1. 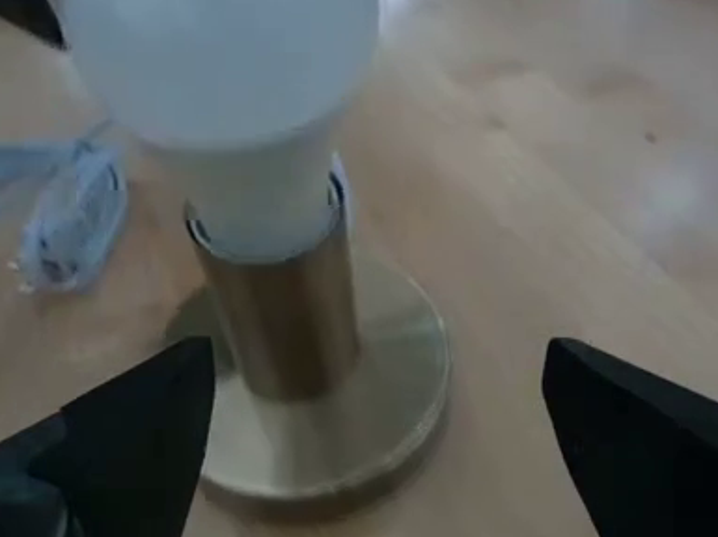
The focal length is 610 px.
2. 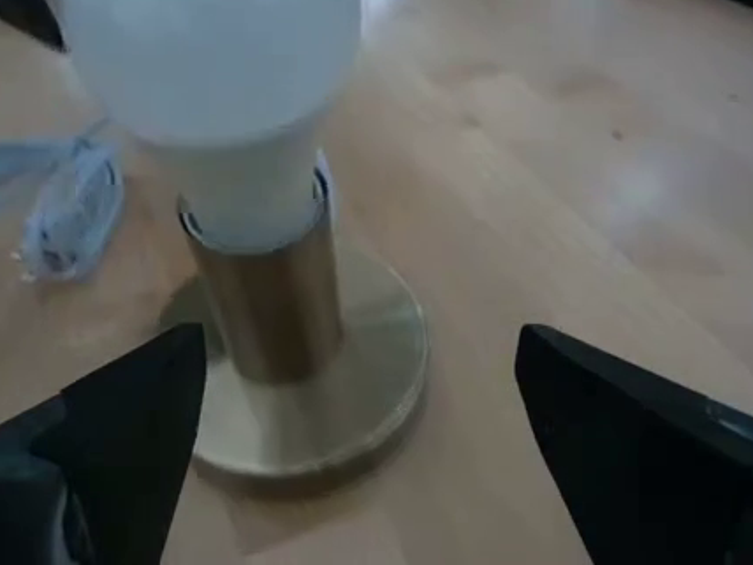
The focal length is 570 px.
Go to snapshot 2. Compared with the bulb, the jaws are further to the right in the image.
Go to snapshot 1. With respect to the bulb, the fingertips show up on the right side of the frame.
